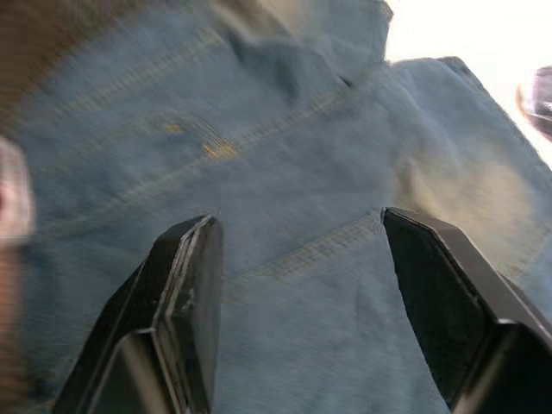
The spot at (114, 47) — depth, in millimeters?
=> roughly 241 millimeters
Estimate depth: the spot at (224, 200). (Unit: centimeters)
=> roughly 19.8 centimeters
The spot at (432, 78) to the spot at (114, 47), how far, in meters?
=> roughly 0.280 meters
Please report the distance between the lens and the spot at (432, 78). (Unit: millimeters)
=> roughly 324 millimeters
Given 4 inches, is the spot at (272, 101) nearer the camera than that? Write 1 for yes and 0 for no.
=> 0
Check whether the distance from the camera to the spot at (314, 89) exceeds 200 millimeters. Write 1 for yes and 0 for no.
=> 1
